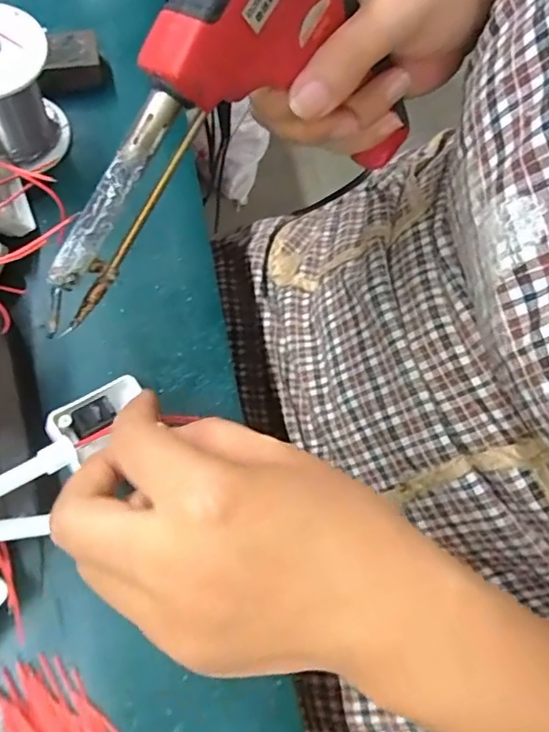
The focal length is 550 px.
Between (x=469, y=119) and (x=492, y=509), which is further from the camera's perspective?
(x=492, y=509)

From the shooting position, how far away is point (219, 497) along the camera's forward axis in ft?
0.568

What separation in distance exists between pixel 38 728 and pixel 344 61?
291mm

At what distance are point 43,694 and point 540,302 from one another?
9.64 inches

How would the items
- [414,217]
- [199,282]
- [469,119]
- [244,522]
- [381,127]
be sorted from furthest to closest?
[414,217], [199,282], [381,127], [469,119], [244,522]

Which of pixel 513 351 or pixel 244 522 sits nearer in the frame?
pixel 244 522

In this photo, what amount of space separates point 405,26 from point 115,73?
21.0cm

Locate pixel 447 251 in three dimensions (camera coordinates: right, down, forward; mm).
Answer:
(88, -60, 296)

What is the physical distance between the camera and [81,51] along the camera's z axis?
325 mm

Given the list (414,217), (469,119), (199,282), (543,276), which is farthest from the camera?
(414,217)

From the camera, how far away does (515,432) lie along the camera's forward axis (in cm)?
27.6

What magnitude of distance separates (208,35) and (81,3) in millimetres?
259

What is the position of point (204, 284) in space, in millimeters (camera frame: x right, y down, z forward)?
(-40, -46, 300)

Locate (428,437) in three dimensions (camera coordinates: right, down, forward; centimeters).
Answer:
(7.6, 3.5, 29.3)

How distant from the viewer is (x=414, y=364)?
0.980 ft

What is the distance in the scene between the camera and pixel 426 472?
0.296 metres

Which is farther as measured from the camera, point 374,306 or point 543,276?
point 374,306

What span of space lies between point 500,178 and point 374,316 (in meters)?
0.117

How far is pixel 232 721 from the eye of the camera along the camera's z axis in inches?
9.18

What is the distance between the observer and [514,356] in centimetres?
21.4

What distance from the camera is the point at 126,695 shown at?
230mm

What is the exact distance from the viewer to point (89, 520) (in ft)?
0.611

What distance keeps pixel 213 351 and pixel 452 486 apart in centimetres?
13.7
